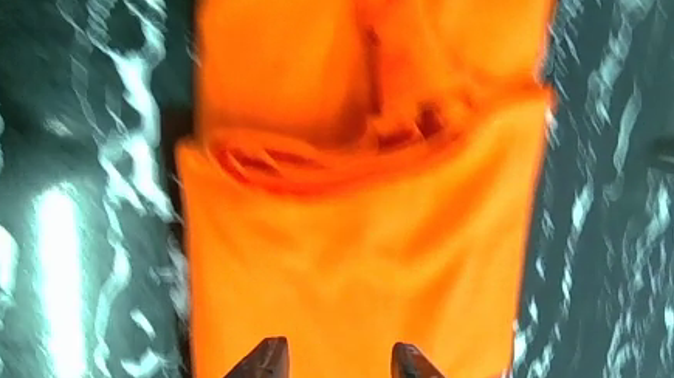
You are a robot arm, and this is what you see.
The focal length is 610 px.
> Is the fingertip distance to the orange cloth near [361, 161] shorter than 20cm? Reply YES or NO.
YES.
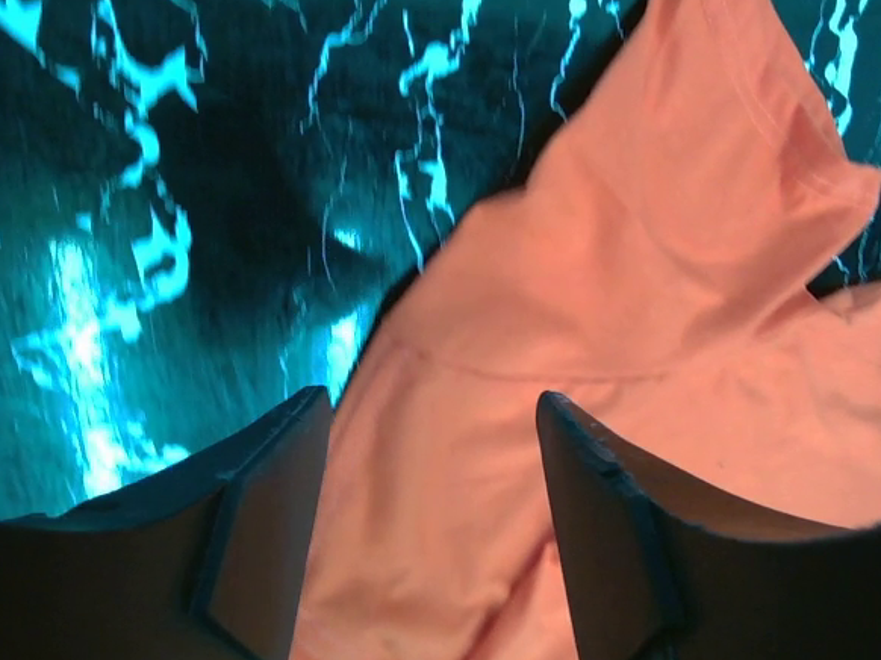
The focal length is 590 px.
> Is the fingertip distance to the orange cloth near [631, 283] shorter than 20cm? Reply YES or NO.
YES.
